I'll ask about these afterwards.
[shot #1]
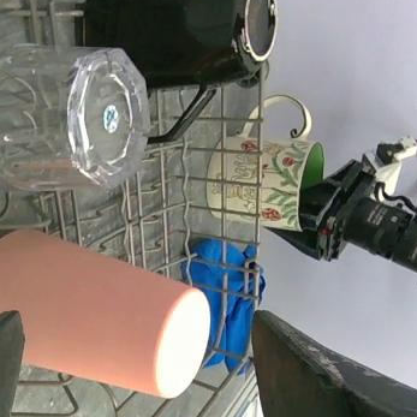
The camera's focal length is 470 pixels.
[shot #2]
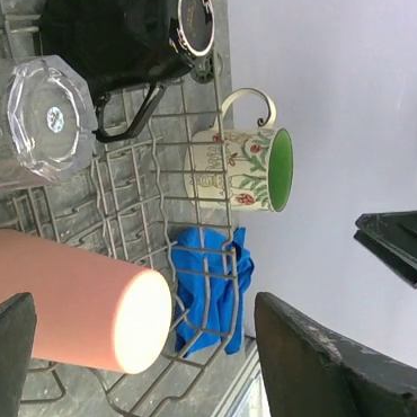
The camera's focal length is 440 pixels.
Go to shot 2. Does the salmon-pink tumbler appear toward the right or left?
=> left
